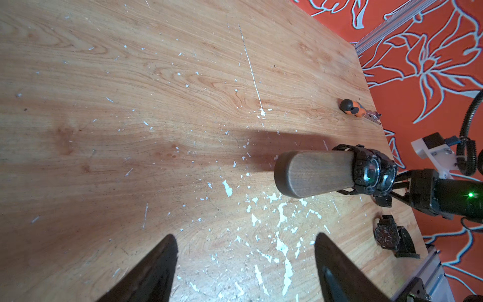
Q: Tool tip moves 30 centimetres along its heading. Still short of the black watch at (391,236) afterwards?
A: no
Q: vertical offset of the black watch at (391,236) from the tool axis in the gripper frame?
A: The up/down move of the end effector in its own frame that lines it up with the black watch at (391,236) is 22.6 centimetres down.
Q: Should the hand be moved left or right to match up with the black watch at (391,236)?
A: The black watch at (391,236) is positioned to the gripper's right.
